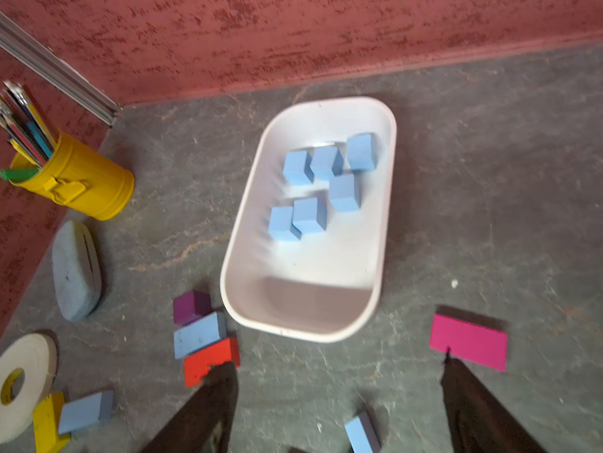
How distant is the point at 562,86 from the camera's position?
0.946 ft

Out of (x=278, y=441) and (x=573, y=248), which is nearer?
(x=573, y=248)

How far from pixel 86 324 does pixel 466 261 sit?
1.676 feet

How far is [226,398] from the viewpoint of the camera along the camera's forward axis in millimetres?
92

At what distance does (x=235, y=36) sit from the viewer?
0.44 meters

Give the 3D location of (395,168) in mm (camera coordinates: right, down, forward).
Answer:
(117, -67, 339)

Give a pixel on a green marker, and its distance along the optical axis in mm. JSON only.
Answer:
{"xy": [17, 173], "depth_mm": 441}

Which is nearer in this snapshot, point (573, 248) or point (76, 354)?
point (573, 248)

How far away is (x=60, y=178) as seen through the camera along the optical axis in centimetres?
43.9

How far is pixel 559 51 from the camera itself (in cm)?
30.3

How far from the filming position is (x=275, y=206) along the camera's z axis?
14.69 inches

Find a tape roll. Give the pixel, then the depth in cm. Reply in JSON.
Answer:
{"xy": [16, 388], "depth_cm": 45.5}

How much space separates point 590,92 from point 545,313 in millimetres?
237

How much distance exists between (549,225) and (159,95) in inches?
27.71

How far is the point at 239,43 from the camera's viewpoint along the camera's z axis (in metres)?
0.45

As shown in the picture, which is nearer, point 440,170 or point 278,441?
point 278,441

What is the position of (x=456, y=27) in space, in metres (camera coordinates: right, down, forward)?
(0.201, -0.241, 0.340)

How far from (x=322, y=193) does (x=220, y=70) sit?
0.31 meters

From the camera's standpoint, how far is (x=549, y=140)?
275 mm
